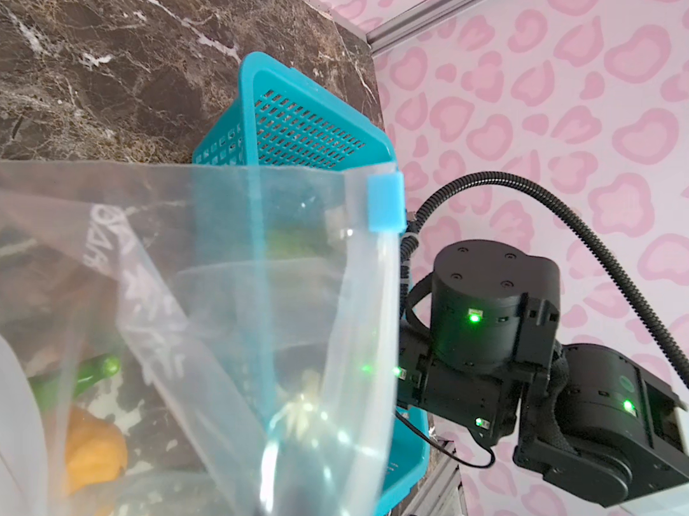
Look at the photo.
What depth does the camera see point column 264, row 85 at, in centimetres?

34.1 cm

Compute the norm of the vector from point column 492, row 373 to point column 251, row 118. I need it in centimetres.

22.8 cm

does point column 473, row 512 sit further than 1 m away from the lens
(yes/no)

No

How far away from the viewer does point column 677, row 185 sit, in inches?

26.7 in

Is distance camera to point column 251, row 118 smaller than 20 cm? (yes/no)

No

